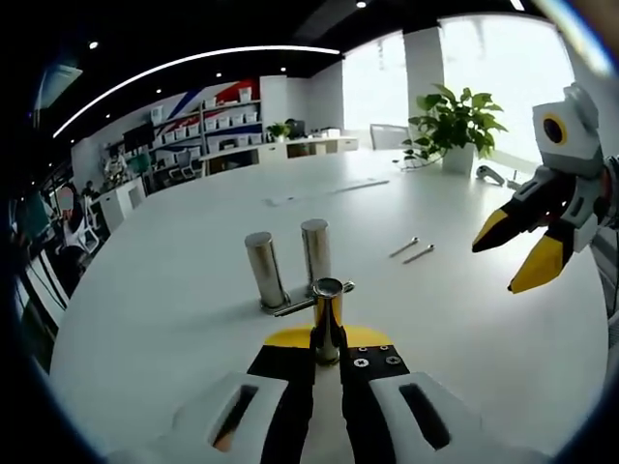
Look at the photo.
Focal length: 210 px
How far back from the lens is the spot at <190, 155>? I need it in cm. 366.4 centimeters
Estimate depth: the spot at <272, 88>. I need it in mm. 4131 millimeters
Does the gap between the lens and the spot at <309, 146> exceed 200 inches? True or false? false
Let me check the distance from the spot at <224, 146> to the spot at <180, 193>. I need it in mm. 4391 millimeters
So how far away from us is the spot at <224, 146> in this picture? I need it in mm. 4061 millimeters
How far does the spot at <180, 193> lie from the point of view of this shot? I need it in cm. 56.2 centimeters
